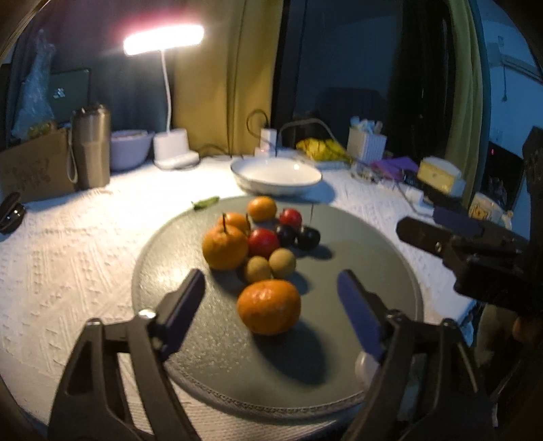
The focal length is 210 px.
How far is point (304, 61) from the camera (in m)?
0.524
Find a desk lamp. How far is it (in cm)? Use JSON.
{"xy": [172, 153], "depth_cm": 44.9}
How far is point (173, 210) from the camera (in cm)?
27.6
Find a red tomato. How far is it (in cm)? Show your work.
Pixel: (291, 216)
Edge pixels: (281, 213), (301, 222)
Size in the image = sqrt((301 - 281)^2 + (222 - 213)^2) = 22 px
Real size ≈ 2.8 cm
Distance from the camera = focal length * real size / size in the image = 210 * 2.8 / 22 = 26.7 cm
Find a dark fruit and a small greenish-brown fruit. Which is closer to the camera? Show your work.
Dark fruit: pixel (308, 237), depth ≈ 22.2 cm
Small greenish-brown fruit: pixel (281, 259), depth ≈ 18.2 cm
Comparison: 18.2 < 22.2
Closer: small greenish-brown fruit
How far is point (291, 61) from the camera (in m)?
0.507
